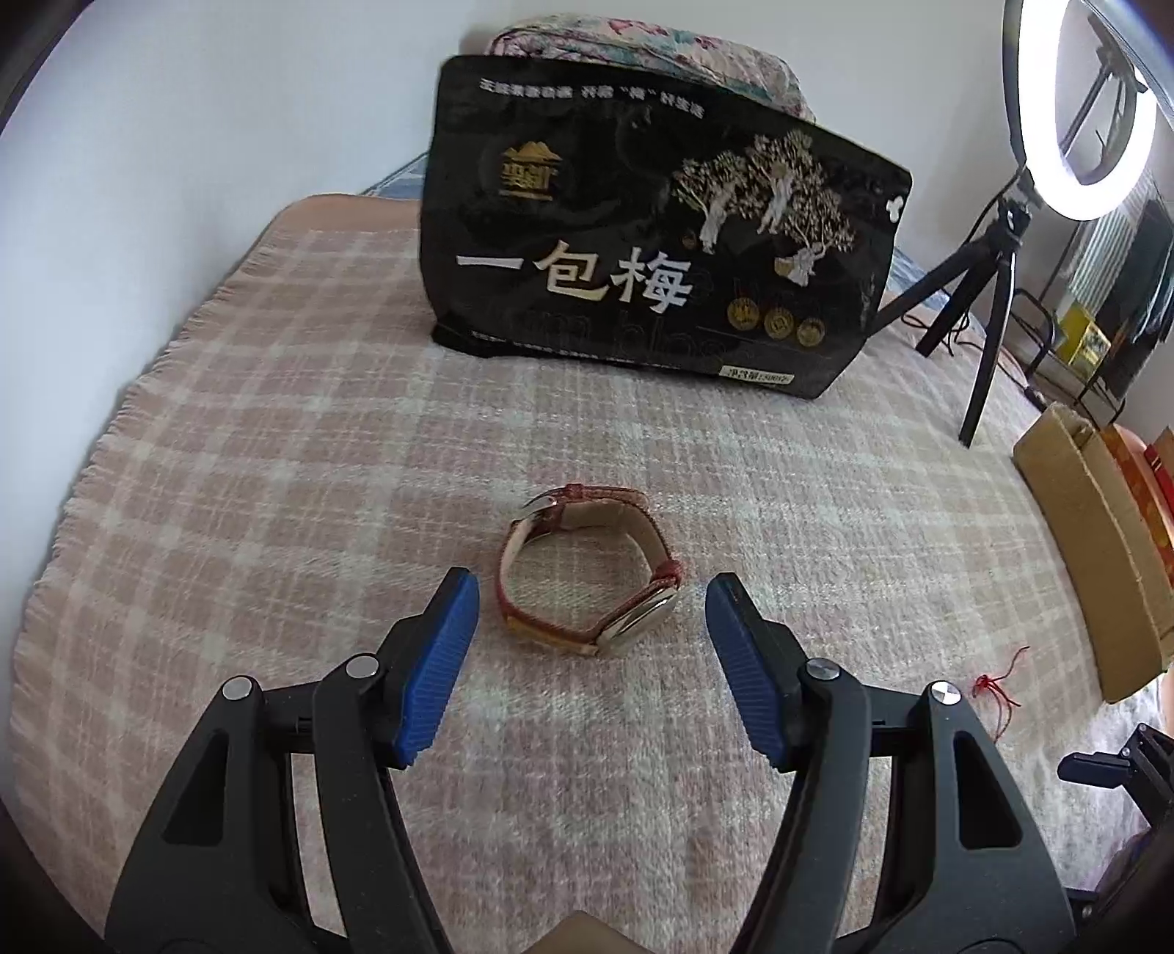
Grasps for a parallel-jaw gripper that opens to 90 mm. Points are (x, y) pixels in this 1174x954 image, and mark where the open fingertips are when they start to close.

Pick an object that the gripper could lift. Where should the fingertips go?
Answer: [[478, 534], [698, 615]]

